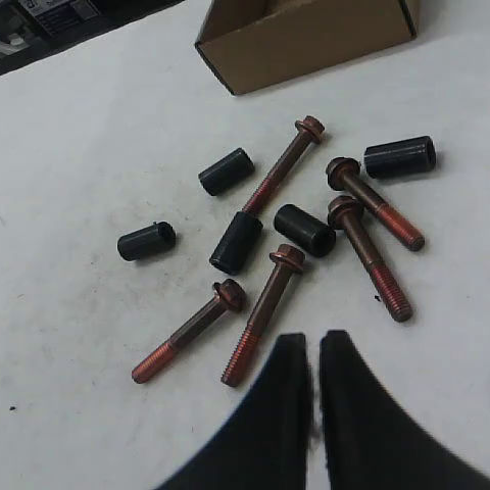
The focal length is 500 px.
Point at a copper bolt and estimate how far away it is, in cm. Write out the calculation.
Pixel: (229, 296)
Edges: (137, 365), (240, 287)
Span in pixels = √((240 - 137)² + (365 - 287)²) = 129 px
Real span ≈ 7.1 cm
Distance = focal length · real span / span in pixels = 500 · 7.1 / 129 = 27.5 cm
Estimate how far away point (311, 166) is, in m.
0.30
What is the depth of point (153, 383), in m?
0.27
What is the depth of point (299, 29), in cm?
33.5
